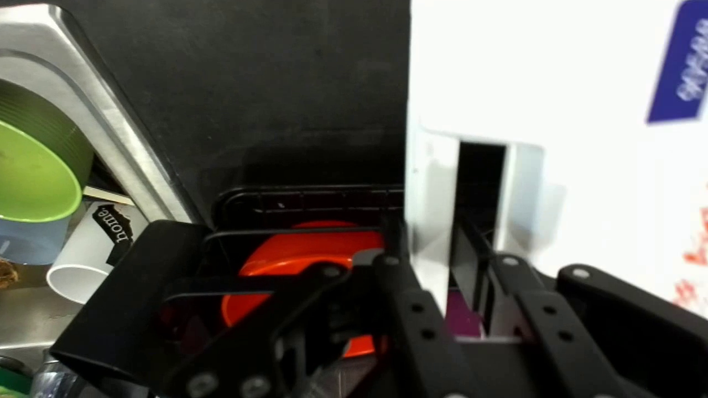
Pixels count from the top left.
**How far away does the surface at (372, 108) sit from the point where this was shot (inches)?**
10.7 in.

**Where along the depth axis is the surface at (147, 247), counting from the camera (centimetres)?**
23.9 cm or so.

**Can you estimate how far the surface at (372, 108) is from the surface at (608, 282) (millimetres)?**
Looks like 188 mm.

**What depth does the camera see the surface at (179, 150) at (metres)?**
It's roughly 0.294 m from the lens.

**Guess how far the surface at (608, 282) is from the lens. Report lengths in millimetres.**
Maybe 115 mm.

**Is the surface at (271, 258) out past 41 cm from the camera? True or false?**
false

